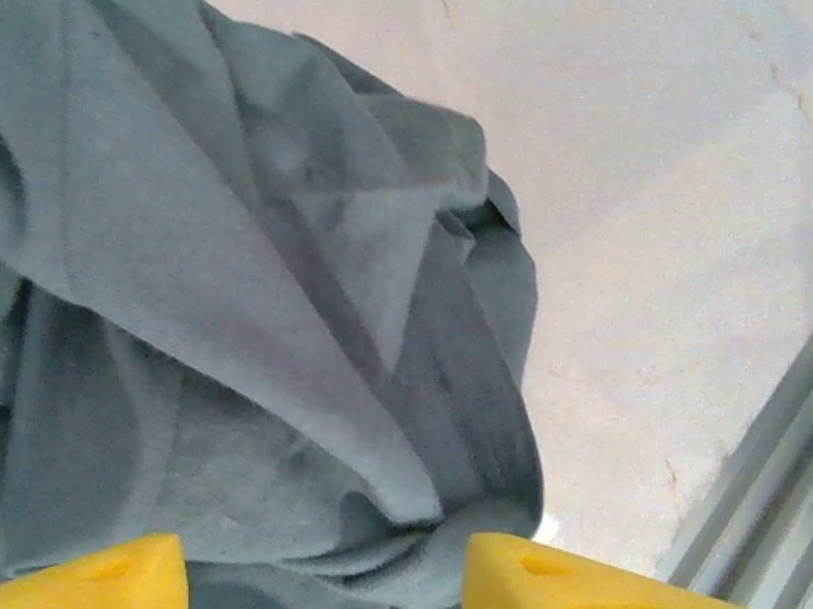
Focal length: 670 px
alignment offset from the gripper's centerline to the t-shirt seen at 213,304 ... 2 centimeters to the left and 2 centimeters up
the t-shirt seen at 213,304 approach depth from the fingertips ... 5 centimeters
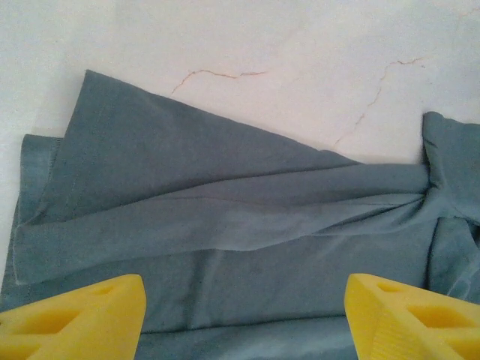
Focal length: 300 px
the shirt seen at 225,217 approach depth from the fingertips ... 13 centimeters
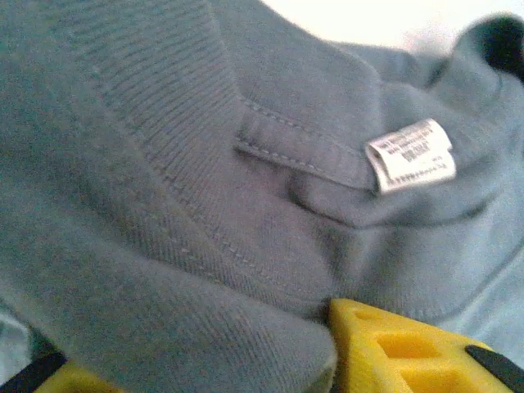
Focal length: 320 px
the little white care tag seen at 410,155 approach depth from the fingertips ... 3 centimeters
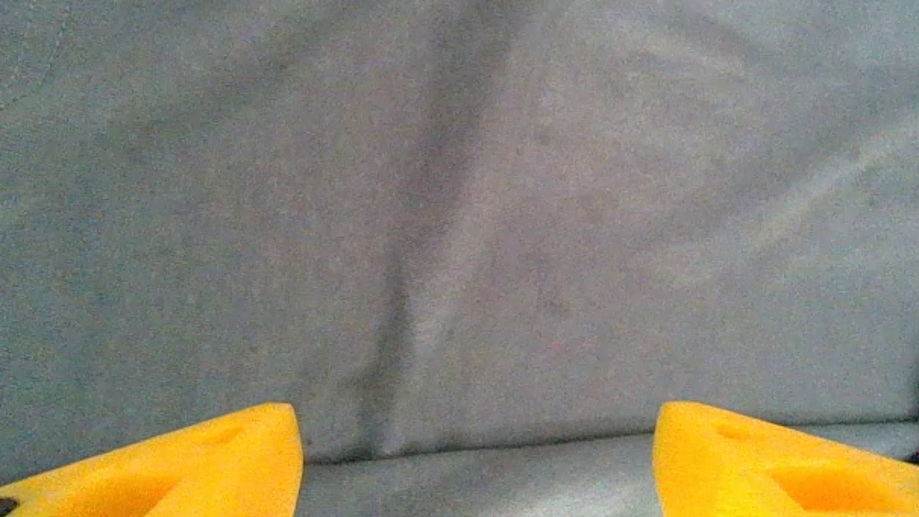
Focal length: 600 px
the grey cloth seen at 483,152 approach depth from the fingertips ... 11 centimeters
